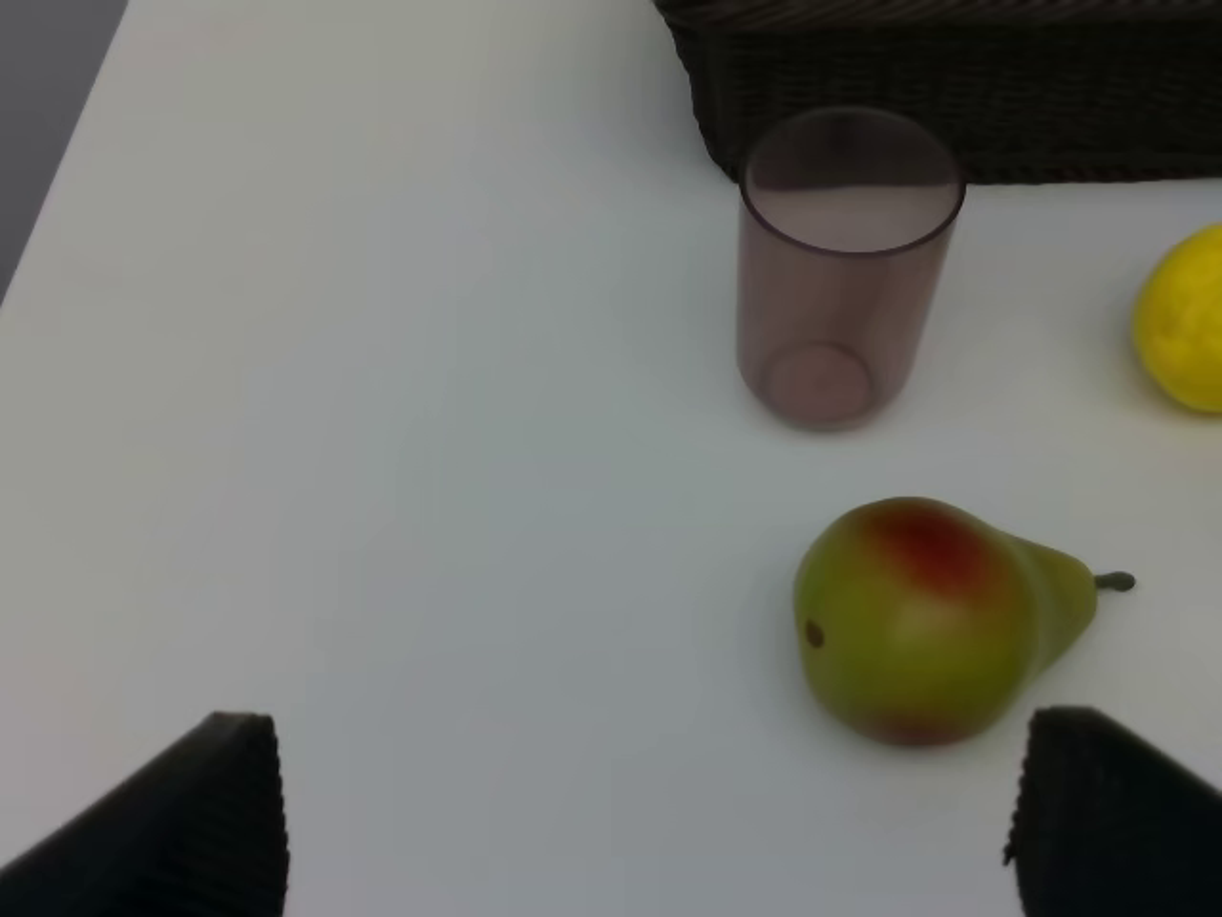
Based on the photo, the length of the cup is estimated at 3.7 inches.
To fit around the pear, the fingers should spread 2.5 inches.
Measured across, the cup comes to 2.2 inches.
